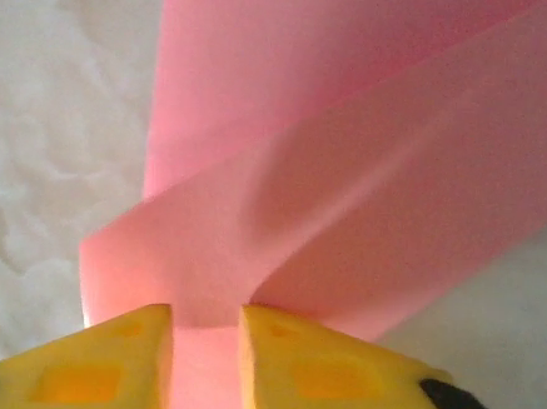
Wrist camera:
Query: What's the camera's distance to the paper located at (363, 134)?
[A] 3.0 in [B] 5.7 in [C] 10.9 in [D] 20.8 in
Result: A
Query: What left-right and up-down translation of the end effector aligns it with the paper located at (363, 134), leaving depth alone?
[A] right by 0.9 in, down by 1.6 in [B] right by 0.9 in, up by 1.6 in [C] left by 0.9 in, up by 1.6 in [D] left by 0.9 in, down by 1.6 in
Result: B
